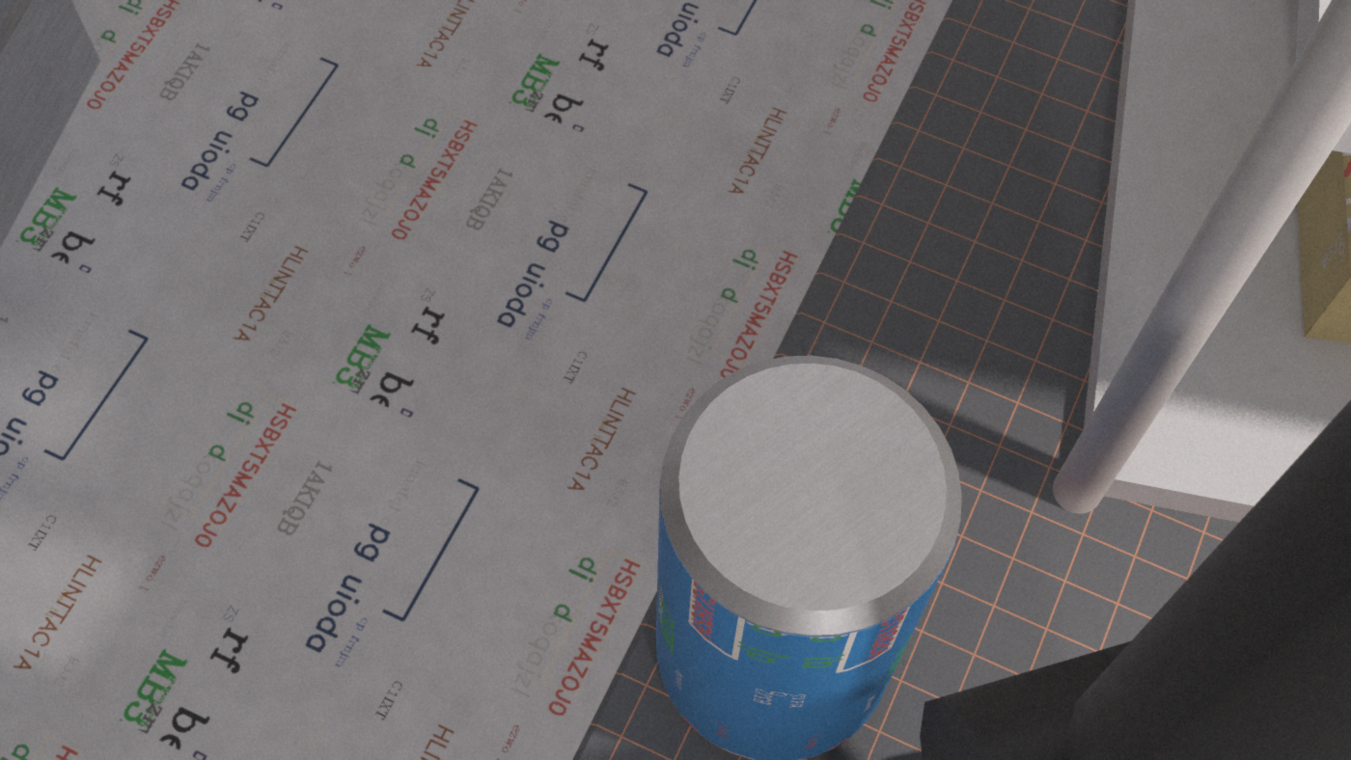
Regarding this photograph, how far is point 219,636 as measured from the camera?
1172 millimetres

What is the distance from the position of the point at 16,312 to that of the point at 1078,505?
1.022 m

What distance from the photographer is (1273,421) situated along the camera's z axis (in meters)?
0.487

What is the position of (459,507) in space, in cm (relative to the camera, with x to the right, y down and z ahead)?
(-15.9, 9.4, 121.8)

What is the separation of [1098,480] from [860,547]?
0.455 ft

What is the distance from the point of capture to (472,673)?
116.3cm

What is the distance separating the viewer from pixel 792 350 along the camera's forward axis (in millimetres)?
509

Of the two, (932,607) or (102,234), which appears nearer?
(932,607)

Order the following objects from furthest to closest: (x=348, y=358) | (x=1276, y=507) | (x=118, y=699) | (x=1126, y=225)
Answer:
(x=348, y=358)
(x=118, y=699)
(x=1126, y=225)
(x=1276, y=507)

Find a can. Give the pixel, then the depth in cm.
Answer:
(797, 552), 35.1 cm

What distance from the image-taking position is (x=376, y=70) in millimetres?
1390

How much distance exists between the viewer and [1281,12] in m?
0.555

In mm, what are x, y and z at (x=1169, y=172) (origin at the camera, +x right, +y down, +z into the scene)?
(157, -66, 526)

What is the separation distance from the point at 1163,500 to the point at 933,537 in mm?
158

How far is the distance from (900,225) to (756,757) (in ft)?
0.592

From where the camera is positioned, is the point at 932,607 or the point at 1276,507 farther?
the point at 932,607

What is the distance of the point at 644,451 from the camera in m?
1.240

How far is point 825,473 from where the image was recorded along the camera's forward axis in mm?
359
